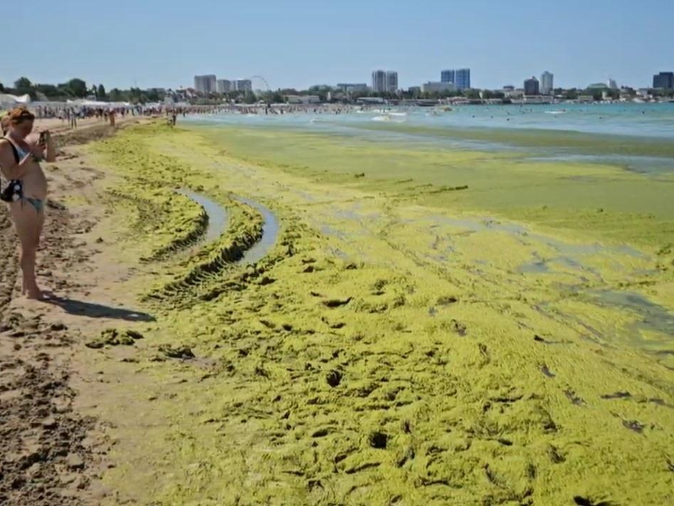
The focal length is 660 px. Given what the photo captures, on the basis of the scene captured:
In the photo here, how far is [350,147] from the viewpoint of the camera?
31.4 meters

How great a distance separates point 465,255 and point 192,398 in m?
5.48

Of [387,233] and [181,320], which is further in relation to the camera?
[387,233]

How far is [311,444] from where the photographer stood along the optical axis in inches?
158

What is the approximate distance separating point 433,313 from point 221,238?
14.7 feet

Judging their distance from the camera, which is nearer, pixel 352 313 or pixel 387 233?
pixel 352 313

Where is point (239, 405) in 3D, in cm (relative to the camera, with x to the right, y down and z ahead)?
(-65, 102, 449)

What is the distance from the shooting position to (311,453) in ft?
12.8

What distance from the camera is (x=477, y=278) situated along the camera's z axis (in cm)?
801

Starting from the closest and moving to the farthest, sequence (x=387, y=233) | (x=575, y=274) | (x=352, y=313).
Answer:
(x=352, y=313), (x=575, y=274), (x=387, y=233)

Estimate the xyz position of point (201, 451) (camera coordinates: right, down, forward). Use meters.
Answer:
(-0.78, 1.15, 3.90)

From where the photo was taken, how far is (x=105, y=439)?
397 cm

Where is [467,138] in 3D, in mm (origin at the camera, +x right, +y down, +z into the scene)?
(7706, -6742, 38718)

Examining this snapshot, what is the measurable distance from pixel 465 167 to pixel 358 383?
17.0 metres

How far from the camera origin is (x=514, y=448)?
13.1ft

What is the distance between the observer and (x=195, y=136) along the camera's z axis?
44064 millimetres

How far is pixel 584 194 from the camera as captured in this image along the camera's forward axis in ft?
48.1

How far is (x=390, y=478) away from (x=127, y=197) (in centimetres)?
1190

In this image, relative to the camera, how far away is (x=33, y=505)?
331 centimetres

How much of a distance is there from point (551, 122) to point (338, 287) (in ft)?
218

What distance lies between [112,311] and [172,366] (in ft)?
5.23

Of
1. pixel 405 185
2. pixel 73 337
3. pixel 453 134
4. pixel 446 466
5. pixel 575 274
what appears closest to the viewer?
pixel 446 466

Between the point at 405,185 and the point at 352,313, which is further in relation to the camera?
the point at 405,185
